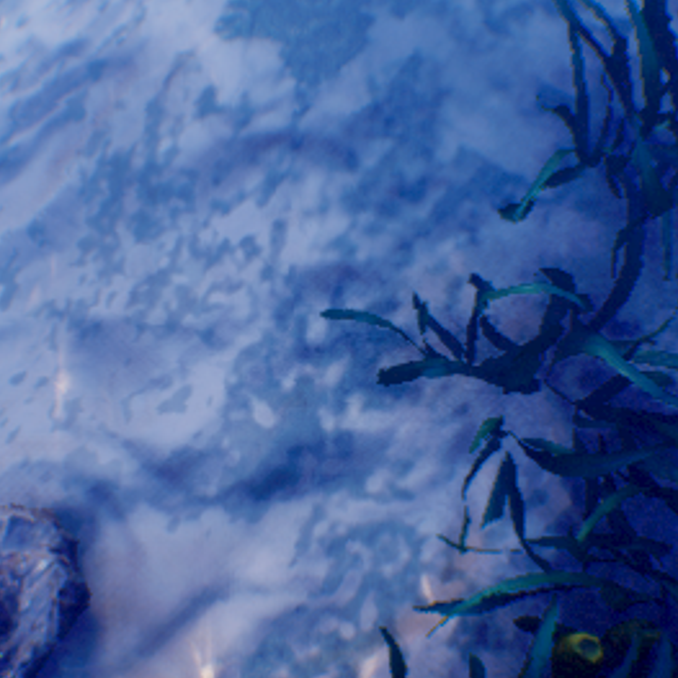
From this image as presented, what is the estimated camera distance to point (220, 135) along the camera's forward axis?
5.31m

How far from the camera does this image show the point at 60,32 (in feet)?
21.0

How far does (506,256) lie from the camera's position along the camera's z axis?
15.2 ft

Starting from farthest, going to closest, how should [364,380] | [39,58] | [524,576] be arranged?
[39,58] → [364,380] → [524,576]

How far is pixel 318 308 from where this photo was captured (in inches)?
186

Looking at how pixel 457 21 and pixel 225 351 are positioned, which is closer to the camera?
pixel 225 351

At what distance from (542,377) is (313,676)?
1.88 meters

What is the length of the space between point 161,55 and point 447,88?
2.06 meters

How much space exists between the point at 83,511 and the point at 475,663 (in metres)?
2.36

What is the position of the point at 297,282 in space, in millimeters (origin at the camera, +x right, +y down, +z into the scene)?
(-258, -324, 4824)

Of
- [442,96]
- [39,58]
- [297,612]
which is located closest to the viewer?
[297,612]

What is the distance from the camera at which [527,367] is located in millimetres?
3921

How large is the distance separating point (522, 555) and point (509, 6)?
331 cm

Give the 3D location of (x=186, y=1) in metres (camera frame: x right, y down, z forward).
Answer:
(-1.10, -2.39, 5.88)

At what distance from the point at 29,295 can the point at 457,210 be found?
9.32 ft

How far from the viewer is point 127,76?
228 inches

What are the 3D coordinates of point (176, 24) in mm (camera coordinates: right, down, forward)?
(-1161, -2199, 5807)

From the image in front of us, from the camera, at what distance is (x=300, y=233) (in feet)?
16.1

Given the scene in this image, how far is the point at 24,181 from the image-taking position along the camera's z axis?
230 inches

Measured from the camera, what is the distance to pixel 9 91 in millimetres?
6429

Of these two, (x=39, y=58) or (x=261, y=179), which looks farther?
(x=39, y=58)

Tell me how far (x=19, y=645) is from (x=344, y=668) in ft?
5.24

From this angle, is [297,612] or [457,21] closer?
[297,612]
